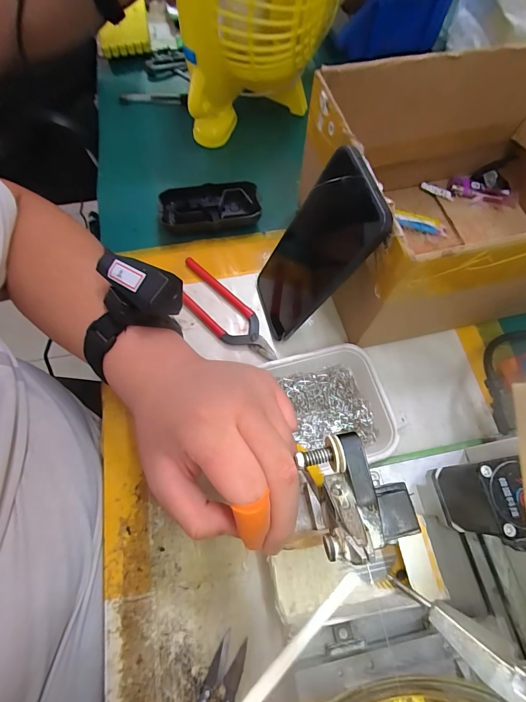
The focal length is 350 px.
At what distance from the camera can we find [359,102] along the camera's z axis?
29.7cm

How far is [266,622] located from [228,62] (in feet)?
1.758

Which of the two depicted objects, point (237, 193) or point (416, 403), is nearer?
point (416, 403)

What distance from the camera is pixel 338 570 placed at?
0.250m

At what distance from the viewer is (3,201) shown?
300 millimetres

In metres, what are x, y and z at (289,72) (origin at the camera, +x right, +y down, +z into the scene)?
(0.031, -0.327, 0.408)

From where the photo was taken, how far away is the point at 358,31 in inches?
19.42

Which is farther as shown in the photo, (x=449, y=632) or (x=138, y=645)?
(x=138, y=645)

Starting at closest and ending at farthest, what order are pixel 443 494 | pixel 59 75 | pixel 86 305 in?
pixel 443 494 → pixel 86 305 → pixel 59 75

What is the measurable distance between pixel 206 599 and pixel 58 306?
257 millimetres

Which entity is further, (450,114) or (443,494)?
(450,114)

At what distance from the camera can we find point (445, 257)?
212 mm

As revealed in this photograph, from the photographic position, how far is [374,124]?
0.320 m

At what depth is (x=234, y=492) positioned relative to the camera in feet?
0.543

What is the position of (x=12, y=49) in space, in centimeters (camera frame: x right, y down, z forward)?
(-28.9, -34.7, 40.0)

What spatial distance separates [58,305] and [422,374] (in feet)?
1.082

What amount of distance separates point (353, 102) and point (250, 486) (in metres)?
0.317

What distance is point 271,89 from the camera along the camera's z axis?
455 millimetres

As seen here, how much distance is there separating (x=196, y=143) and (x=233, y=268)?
7.88 inches

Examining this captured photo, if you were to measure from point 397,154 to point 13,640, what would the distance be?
0.519 m

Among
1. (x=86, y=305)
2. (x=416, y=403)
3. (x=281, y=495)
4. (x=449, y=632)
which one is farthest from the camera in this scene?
(x=416, y=403)

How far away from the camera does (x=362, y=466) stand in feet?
0.572

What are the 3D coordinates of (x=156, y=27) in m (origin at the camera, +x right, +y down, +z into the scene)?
(-0.166, -0.505, 0.543)
